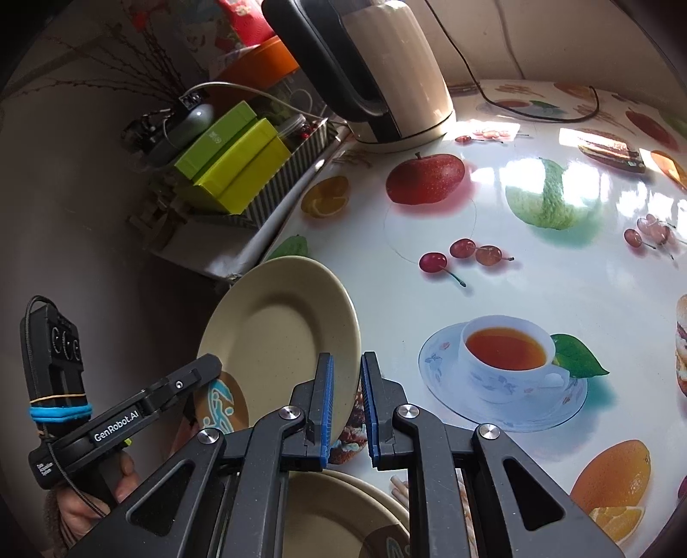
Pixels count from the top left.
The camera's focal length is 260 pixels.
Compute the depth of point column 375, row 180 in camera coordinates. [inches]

10.5 inches

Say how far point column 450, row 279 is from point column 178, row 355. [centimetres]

103.4 centimetres

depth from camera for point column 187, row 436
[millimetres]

224 millimetres

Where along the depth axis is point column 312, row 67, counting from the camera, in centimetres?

15.6 centimetres

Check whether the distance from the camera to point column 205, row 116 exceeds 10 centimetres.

yes

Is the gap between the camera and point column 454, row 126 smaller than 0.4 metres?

yes

